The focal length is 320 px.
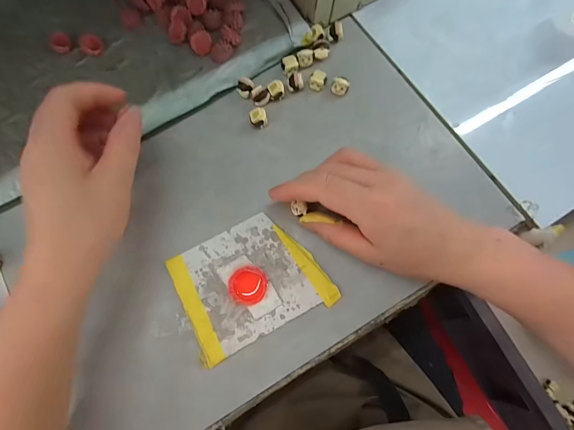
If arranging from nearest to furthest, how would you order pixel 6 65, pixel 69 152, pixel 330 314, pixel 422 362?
pixel 69 152 → pixel 330 314 → pixel 6 65 → pixel 422 362

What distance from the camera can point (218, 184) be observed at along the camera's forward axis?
277mm

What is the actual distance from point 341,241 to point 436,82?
0.213m

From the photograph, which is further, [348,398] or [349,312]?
[348,398]

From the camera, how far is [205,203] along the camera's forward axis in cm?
27.2

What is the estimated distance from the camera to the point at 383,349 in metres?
0.424

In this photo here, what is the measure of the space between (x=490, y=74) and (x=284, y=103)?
0.200m

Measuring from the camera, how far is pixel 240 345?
0.237 meters

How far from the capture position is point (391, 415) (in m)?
0.346

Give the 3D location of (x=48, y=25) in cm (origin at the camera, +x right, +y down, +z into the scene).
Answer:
(-24.0, -18.9, 30.9)

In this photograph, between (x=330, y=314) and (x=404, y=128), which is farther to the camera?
(x=404, y=128)

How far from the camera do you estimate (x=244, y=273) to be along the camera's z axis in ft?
0.806

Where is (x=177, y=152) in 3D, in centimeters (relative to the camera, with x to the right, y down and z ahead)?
(-9.7, -5.4, 27.5)

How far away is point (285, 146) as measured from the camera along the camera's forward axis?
0.298 m

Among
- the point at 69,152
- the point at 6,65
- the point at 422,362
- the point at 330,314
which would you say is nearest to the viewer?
the point at 69,152

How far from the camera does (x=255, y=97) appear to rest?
29.9cm

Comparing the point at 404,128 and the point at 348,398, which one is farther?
the point at 348,398

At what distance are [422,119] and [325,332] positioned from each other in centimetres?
20.9

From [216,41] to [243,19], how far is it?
0.041 m

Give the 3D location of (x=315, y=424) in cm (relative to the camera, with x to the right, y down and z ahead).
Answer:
(2.9, 22.6, 33.2)

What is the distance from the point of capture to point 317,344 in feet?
0.799

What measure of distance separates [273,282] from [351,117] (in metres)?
0.171

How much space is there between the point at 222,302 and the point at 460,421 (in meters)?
0.202
